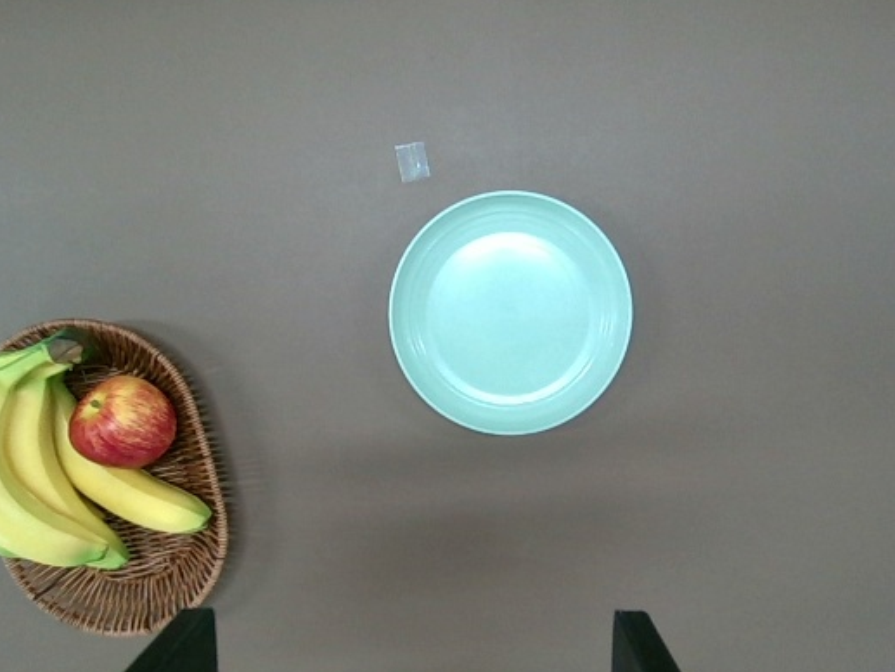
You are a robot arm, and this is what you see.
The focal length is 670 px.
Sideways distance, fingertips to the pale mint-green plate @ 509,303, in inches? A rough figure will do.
2 inches right to line up with the pale mint-green plate @ 509,303.

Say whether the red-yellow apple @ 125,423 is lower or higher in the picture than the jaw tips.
In the picture, the red-yellow apple @ 125,423 appears higher than the jaw tips.

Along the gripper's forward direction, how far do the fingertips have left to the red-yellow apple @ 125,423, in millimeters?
Something like 364 millimeters.

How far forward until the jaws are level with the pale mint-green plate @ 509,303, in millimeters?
407 millimeters.

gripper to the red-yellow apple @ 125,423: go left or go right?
Should be left.

